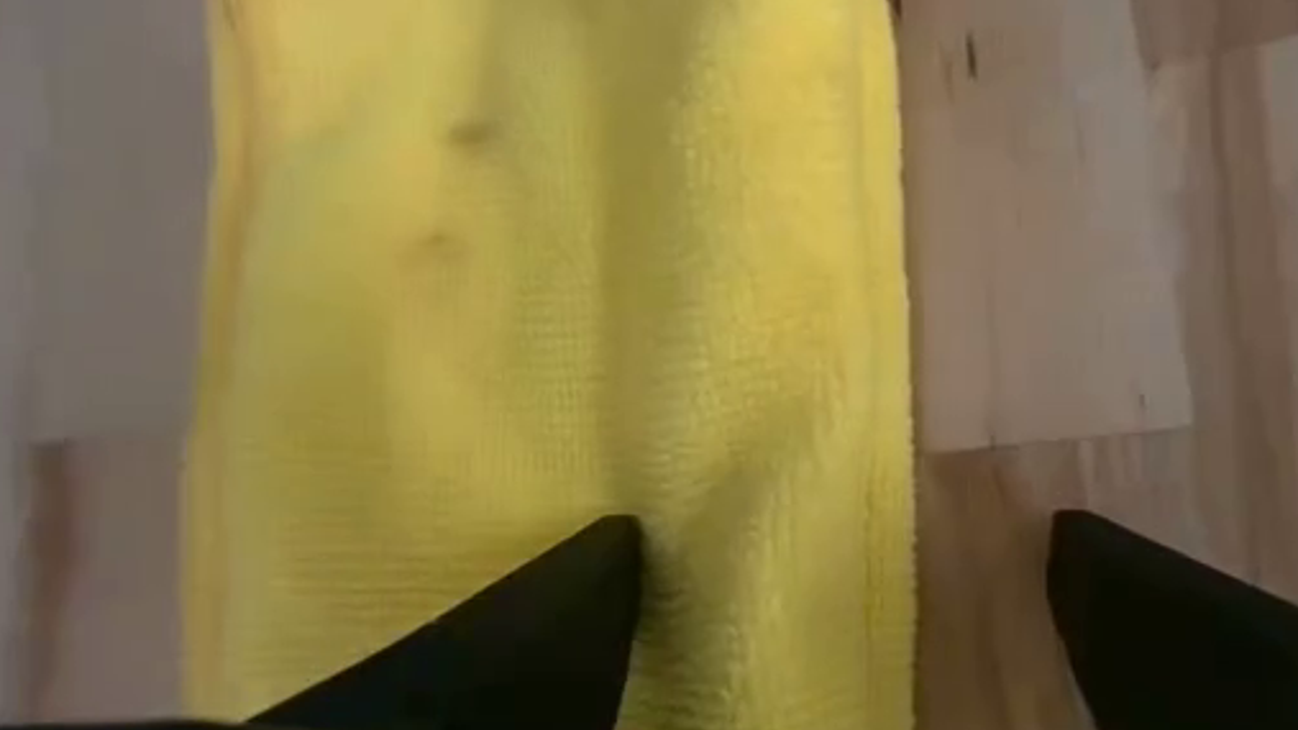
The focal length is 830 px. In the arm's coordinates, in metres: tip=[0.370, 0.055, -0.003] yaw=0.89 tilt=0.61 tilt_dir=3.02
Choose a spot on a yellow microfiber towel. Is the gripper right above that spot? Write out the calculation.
Yellow microfiber towel: at (559, 306)
Going straight down, the gripper lands at: (854, 550)
Error right in the image ≈ -0.043 m
Error up in the image ≈ 0.035 m
Image right, in the arm's axes = (cos(yaw), sin(yaw)) = (cos(0.89), sin(0.89)) = (0.629, 0.777)
Image up, in the arm's axes = (-sin(yaw), cos(yaw)) = (-0.777, 0.629)
Move = error right × image right + error up × image up = -0.043 × (0.629, 0.777) + 0.035 × (-0.777, 0.629) = (-0.054, -0.011) m
New position = tip + move = (0.370, 0.055) + (-0.054, -0.011) = (0.316, 0.044) m
Length of the move = √((-0.054)² + (-0.011)²) = 0.055 m
Lined up (within 0.02 m)? 0.055 ≥ 0.02, so no
